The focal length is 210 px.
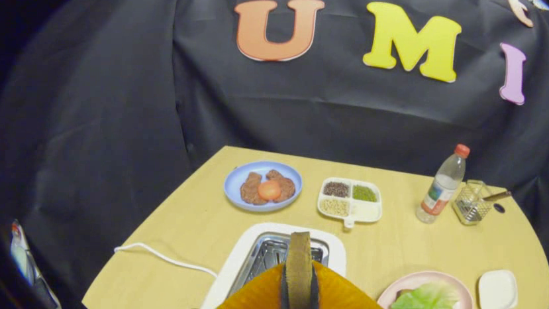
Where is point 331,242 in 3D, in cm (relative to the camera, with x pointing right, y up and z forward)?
(6.0, -11.0, 20.8)

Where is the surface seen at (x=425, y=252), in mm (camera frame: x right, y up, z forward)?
(317, -239, 324)

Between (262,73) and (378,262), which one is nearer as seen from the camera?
(378,262)

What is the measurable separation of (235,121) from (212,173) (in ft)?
0.985

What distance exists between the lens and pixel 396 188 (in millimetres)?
561

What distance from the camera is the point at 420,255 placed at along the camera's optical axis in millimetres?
318

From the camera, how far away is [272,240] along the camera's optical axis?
222 mm

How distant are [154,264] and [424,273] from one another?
0.508 m

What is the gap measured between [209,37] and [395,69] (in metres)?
0.696

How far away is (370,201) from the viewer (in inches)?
19.41

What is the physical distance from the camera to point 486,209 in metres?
0.322

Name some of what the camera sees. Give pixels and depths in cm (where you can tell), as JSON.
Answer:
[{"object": "greens", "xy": [431, 305], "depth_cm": 18.0}, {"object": "upright bread slice", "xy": [299, 265]}]

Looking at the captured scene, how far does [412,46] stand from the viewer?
53.5 cm

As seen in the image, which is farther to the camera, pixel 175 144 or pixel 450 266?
pixel 175 144

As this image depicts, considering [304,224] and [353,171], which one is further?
[353,171]

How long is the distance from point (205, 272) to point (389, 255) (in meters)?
0.359

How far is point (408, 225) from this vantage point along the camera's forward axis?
0.412 meters

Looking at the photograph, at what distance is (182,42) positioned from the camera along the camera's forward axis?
26.39 inches
